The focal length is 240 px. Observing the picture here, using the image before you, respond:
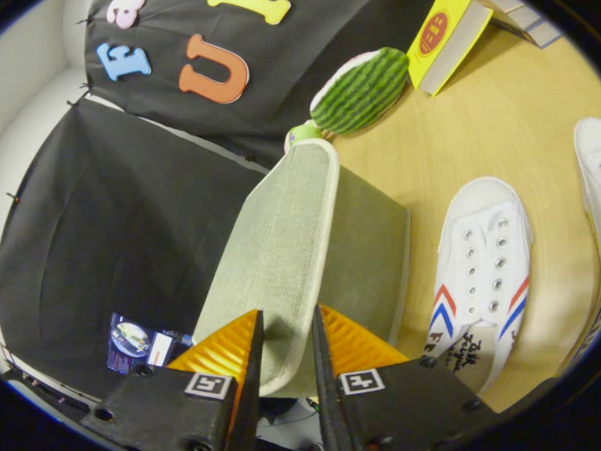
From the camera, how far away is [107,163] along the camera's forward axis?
0.911 m

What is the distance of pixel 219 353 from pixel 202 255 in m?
1.069

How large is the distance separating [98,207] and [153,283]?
0.512m

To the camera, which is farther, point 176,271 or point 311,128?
point 176,271

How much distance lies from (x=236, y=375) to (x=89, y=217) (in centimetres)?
127.8

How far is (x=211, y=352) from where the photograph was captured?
0.295 ft

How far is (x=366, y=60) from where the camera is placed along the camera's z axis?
37.0cm

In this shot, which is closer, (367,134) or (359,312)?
(359,312)

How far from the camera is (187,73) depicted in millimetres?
723

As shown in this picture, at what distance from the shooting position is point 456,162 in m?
0.253

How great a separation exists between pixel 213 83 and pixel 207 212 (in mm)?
658

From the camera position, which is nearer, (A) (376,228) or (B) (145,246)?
(A) (376,228)

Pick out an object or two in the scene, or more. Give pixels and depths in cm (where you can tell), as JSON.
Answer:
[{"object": "wooden table", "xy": [517, 119]}, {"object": "green fabric storage box", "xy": [367, 253], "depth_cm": 21.7}, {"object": "watermelon-patterned toy", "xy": [361, 89], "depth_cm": 39.9}, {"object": "yellow book", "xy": [448, 40]}]

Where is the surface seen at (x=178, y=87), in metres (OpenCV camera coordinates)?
(-0.516, -0.683, 0.801)

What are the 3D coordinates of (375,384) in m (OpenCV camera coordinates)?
(0.025, 0.059, 0.060)

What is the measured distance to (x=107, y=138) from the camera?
2.967 ft

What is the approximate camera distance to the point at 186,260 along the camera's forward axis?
1.046 meters

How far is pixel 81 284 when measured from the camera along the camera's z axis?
0.813m
